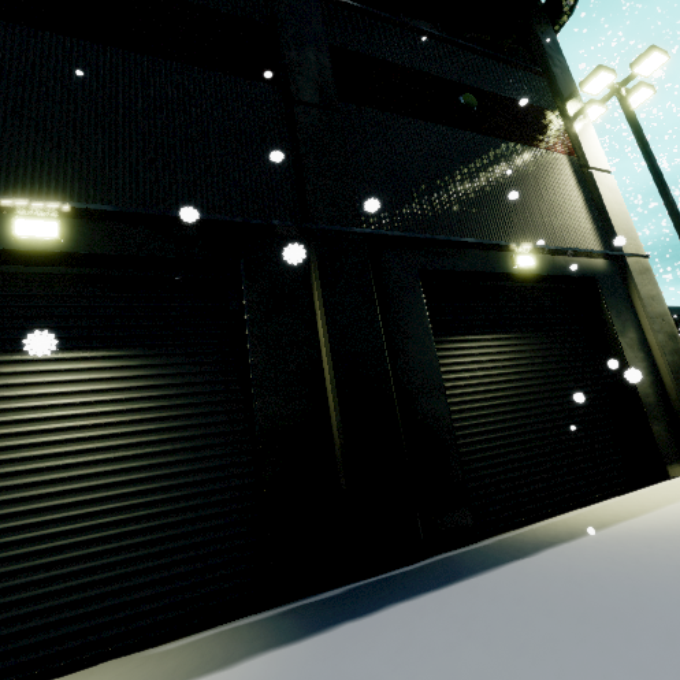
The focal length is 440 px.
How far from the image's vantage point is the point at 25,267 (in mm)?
5662

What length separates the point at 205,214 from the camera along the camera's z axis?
6066 mm

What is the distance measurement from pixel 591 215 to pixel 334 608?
10334 mm

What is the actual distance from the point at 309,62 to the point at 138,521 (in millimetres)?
7855

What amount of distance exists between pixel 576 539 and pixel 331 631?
130 inches

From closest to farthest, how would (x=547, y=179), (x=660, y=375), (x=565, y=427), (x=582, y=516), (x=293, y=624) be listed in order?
1. (x=293, y=624)
2. (x=582, y=516)
3. (x=565, y=427)
4. (x=660, y=375)
5. (x=547, y=179)

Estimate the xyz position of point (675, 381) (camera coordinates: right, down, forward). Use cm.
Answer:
(736, 86, 927)

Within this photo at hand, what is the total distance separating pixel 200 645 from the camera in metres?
4.39

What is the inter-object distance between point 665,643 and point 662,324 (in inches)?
363

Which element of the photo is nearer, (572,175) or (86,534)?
(86,534)

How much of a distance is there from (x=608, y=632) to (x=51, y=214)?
6.89m

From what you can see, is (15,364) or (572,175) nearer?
(15,364)

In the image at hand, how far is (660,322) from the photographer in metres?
9.74

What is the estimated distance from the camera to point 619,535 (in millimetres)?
5232

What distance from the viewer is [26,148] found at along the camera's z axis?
5662mm

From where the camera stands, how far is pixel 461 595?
4301 millimetres

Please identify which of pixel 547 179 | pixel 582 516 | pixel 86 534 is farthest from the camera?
pixel 547 179

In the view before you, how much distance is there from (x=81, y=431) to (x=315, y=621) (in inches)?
131

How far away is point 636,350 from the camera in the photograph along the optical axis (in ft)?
30.8

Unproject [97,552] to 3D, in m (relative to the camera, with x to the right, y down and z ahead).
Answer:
(-2.60, 2.26, 5.07)

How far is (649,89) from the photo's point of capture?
447 inches

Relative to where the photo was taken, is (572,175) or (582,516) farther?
(572,175)

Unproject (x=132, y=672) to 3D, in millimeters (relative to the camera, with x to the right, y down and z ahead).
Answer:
(-1764, 2828, 4070)
